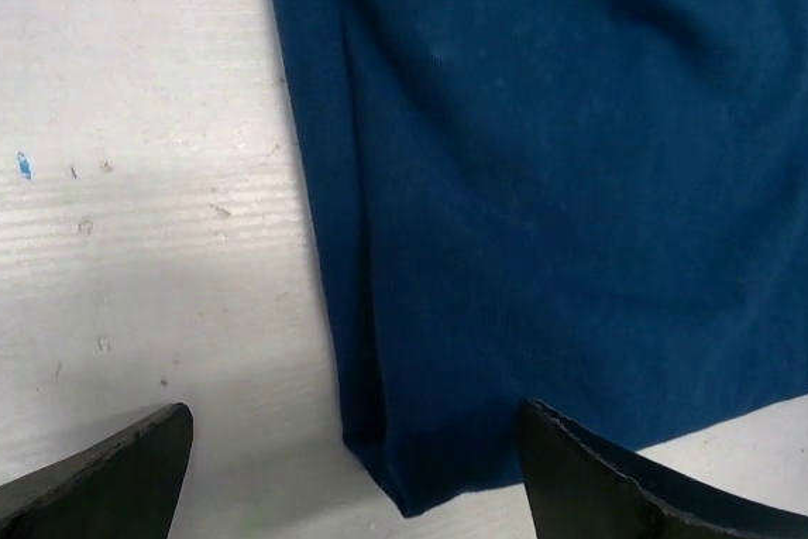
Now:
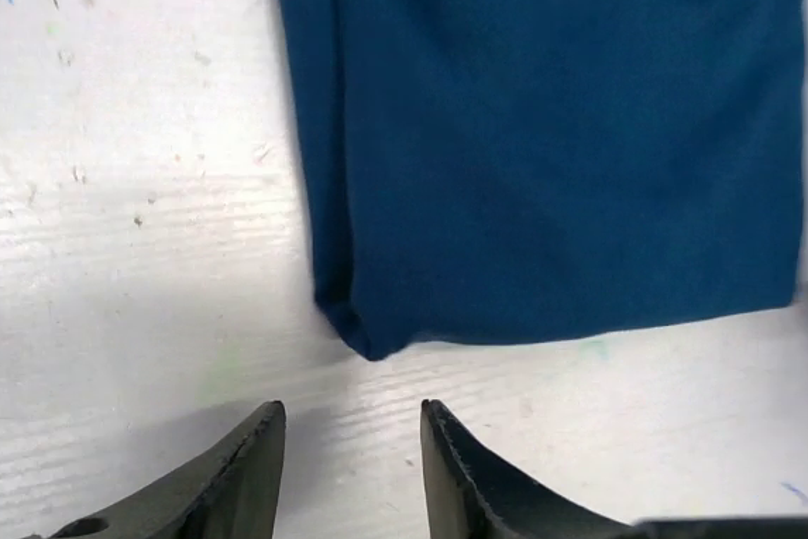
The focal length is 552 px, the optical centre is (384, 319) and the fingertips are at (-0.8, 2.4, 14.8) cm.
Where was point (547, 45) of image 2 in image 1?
[577, 165]
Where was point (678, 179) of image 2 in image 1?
[716, 288]
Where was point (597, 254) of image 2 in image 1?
[633, 379]
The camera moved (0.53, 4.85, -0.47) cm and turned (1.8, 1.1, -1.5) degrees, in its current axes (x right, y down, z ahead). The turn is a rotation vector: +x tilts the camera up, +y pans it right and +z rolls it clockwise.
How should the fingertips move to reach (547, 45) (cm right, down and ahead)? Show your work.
In image 1: (577, 165)
Lens distortion: small
With the camera's turn undone = (577, 165) rotated by (-1.8, -1.1, 1.5) degrees = (567, 189)
Shift in y = 189 - 45 = 144 px
Pixels from centre = 189 - 319 = -130 px
Depth = (focal length * move down - pixels from centre * move ahead) / shift = (552 * 4.85 - (-130) * (-0.47)) / 144 = (2677.2 - 61.1) / 144 = 2616.1 / 144 = 18.2 cm
Right of the camera = (x - centre x) * depth / focal length = (547 - 384) * 18.2 / 552 = 5.4 cm
Down from the camera = (y - centre y) * depth / focal length = (45 - 319) * 18.2 / 552 = -9.0 cm
From the fingertips = (right, down, depth) - fingertips = (5.4, -9.0, 18.2) - (-0.8, 2.4, 14.8) = (6.2, -11.4, 3.4) cm
Would the fingertips close on that exact spot? no
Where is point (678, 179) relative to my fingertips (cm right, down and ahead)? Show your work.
In image 1: (716, 288)
Lens distortion: small
With the camera's turn undone = (716, 288) rotated by (-1.8, -1.1, 1.5) degrees = (702, 314)
Shift in y = 314 - 179 = 135 px
Pixels from centre = 314 - 319 = -5 px
Depth = (focal length * move down - pixels from centre * move ahead) / shift = (552 * 4.85 - (-5) * (-0.47)) / 135 = (2677.2 - 2.35) / 135 = 2674.85 / 135 = 19.8 cm
Right of the camera ≈ 10.7 cm
Down from the camera ≈ -5.1 cm
From the fingertips = (right, down, depth) - fingertips = (10.7, -5.1, 19.8) - (-0.8, 2.4, 14.8) = (11.5, -7.5, 5.0) cm
Would the fingertips close on that exact spot? no
